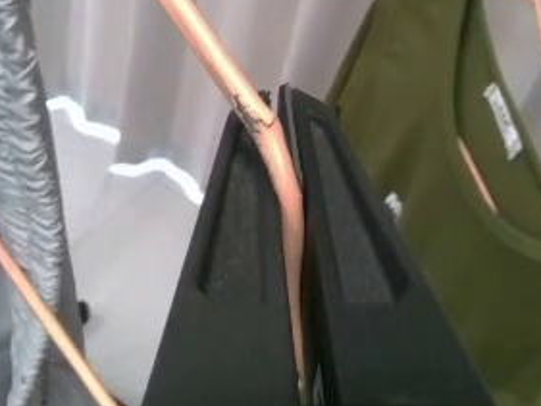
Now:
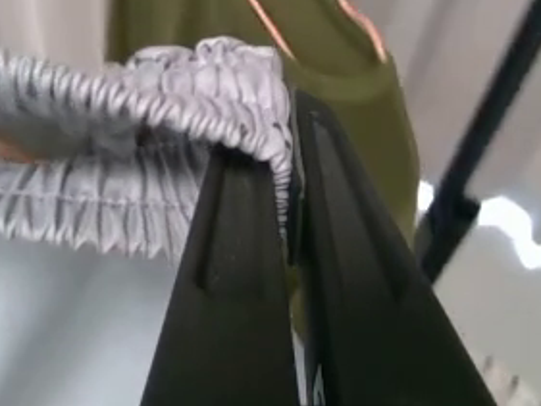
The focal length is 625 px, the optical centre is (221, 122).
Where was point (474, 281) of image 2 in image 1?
out of view
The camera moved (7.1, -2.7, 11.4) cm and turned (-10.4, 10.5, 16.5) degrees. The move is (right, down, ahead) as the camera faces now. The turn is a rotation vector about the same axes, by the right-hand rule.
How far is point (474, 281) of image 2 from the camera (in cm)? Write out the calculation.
In image 1: out of view, so can't triangulate
Depth by eye ≈ 133.9 cm
